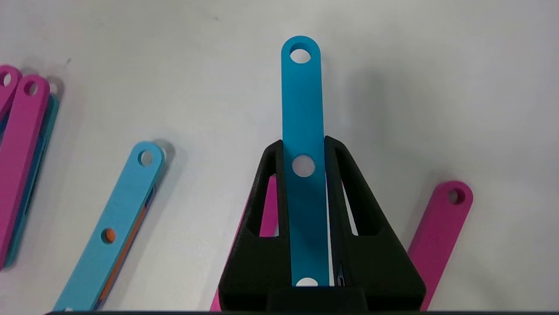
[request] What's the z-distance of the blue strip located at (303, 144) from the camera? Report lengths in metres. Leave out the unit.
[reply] 0.127
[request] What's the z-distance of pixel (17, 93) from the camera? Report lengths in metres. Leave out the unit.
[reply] 0.178
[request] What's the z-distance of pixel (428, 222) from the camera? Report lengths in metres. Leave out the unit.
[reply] 0.151
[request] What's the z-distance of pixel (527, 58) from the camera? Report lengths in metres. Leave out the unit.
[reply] 0.161
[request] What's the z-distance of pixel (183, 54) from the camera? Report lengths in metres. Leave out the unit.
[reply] 0.183
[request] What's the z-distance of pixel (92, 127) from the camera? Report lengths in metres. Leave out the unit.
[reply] 0.184
